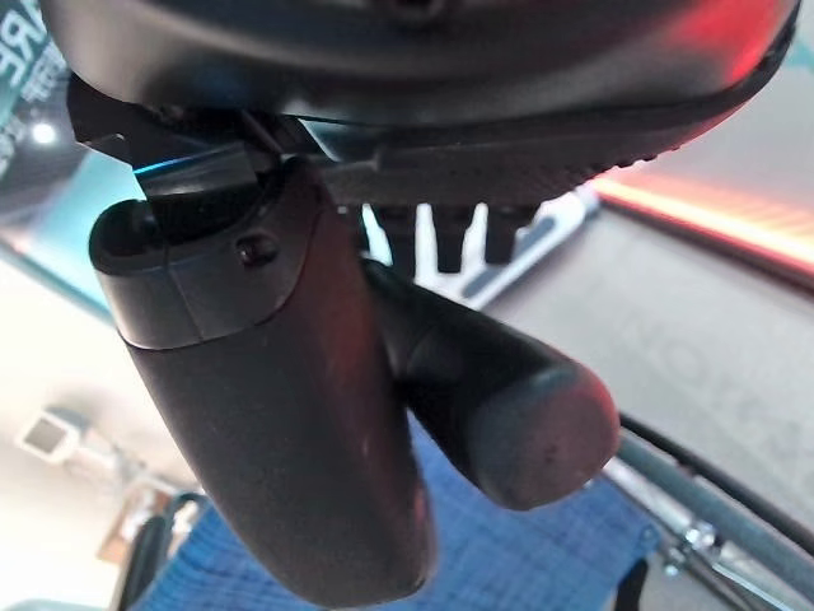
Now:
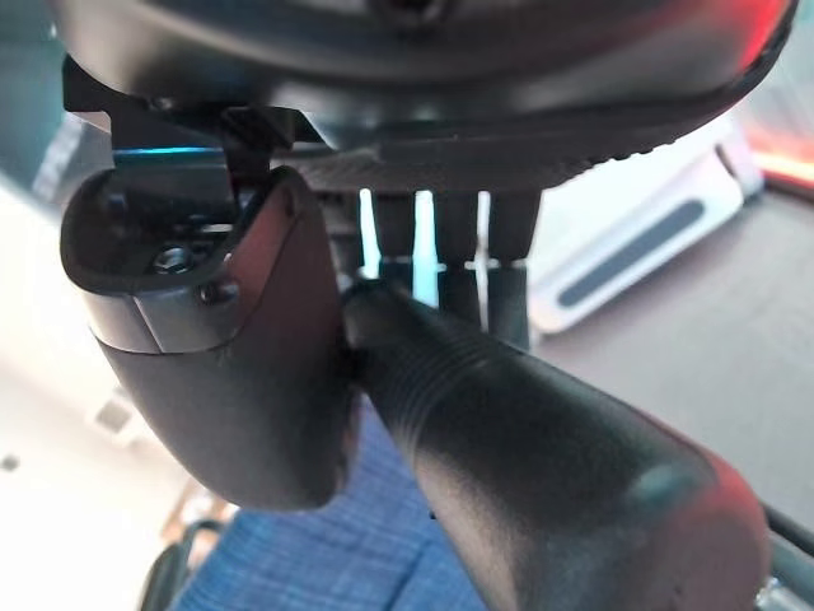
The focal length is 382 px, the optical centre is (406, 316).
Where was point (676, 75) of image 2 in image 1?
on the gripper
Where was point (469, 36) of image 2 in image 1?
on the gripper
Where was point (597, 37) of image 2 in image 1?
on the gripper
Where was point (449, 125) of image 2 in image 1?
on the gripper
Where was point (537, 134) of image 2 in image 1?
on the gripper
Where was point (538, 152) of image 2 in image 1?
on the gripper
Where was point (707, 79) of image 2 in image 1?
on the gripper
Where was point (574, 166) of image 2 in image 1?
on the gripper
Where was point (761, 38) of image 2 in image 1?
on the gripper
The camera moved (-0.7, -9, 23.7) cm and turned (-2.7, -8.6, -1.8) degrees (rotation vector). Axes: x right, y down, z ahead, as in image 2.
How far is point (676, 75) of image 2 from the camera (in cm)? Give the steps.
Match in image 1: it moves with the camera, so can't triangulate
Depth ≈ 5.0 cm
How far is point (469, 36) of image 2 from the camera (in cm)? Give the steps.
Match in image 1: it moves with the camera, so can't triangulate
Depth ≈ 4.3 cm
